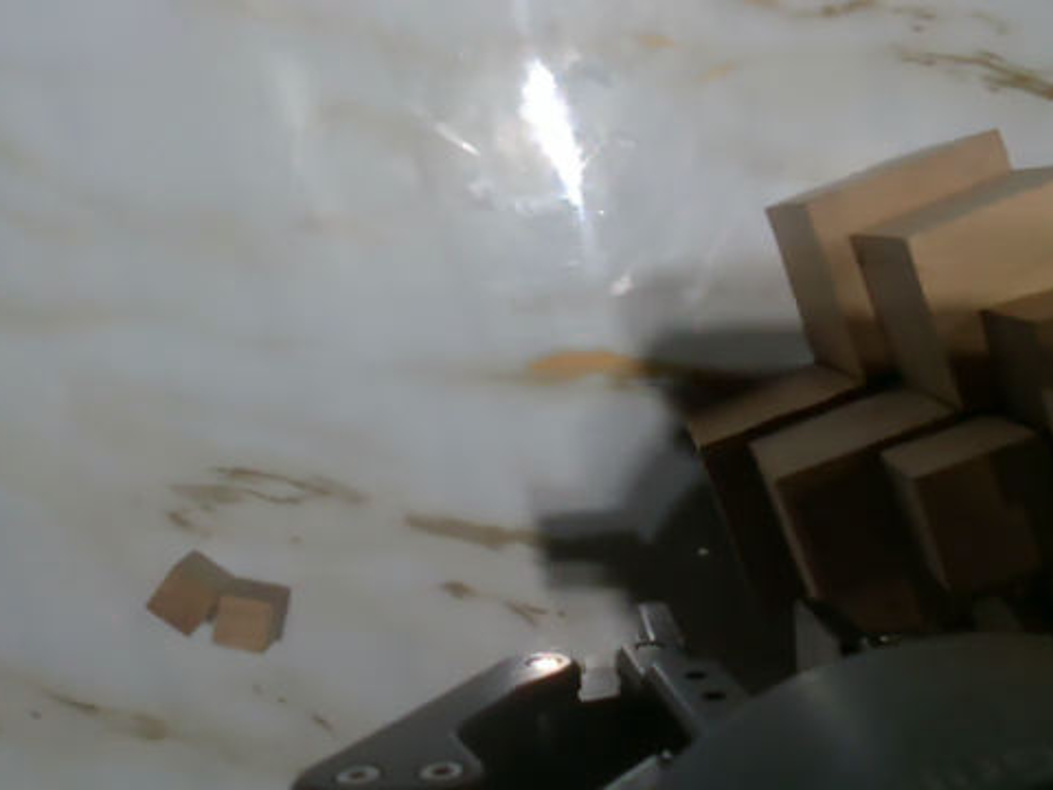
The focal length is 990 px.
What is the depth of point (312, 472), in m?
0.37
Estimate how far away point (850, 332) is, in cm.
29.7
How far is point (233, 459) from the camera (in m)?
0.37
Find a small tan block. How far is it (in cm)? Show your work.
Location: (191, 589)
Edge pixels: (168, 576), (214, 609)
Apparent span = sqrt((214 - 168)**2 + (609 - 576)**2) = 57 px
Actual span ~ 2.1 cm
Distance from the camera = focal length * actual span / apparent span = 990 * 2.1 / 57 = 36.5 cm
